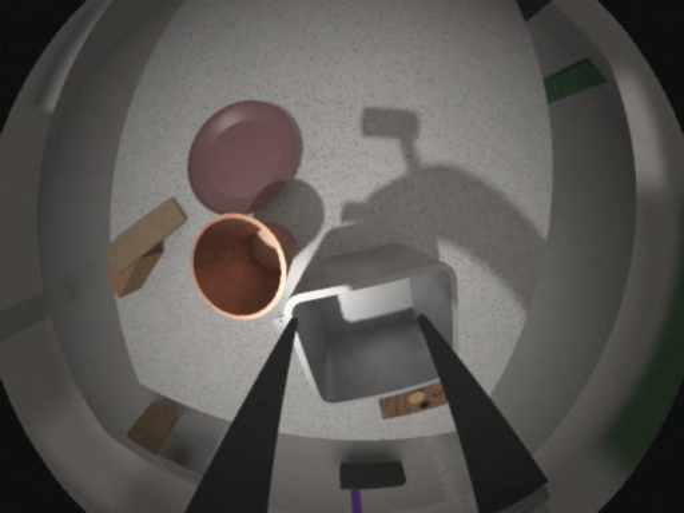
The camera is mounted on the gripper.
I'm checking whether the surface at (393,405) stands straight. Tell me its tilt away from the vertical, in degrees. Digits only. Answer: 90
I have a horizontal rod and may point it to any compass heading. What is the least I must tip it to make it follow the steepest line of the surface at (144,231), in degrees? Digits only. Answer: 41
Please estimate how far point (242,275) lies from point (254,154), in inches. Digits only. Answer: 5.5
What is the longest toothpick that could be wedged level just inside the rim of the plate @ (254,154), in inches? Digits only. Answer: 5.4
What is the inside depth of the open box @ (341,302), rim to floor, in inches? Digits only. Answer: 4.3
